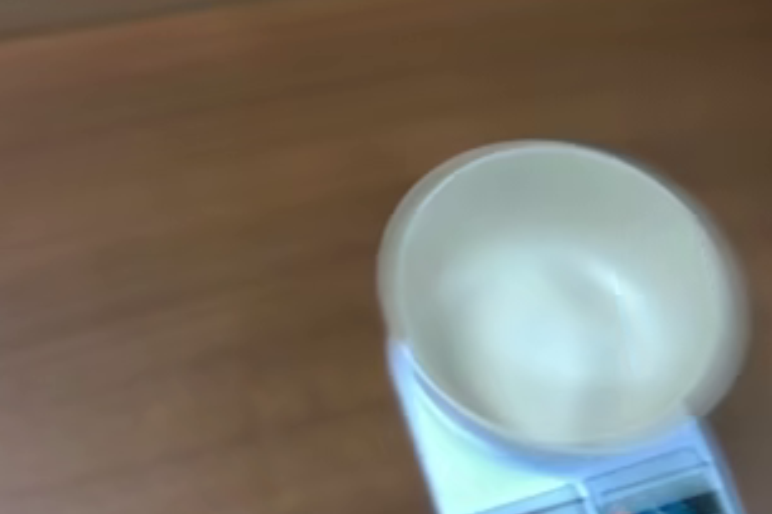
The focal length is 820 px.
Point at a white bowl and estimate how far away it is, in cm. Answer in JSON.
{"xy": [563, 291], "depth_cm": 45.9}
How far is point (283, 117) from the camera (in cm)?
54.9
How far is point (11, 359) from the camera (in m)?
0.458
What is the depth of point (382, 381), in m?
0.471
